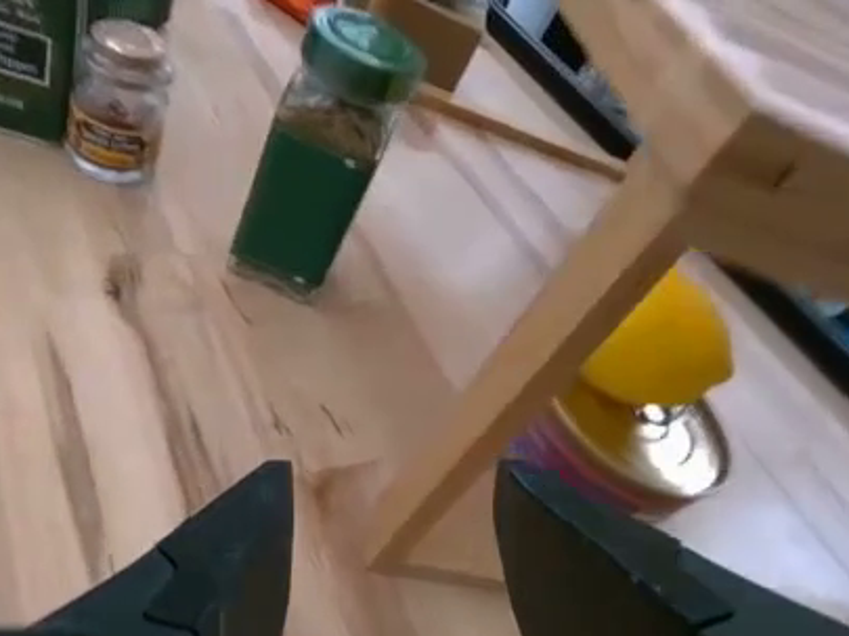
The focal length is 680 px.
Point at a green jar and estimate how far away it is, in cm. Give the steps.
Location: (357, 76)
Opposite edges: (270, 132), (375, 171)
Span in the image = sqrt((375 - 270)**2 + (171 - 132)**2) = 112 px
True span ~ 4.1 cm
Depth = focal length * true span / span in the image = 680 * 4.1 / 112 = 24.9 cm
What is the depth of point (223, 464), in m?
0.230
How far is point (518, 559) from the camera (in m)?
0.097
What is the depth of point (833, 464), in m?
0.378
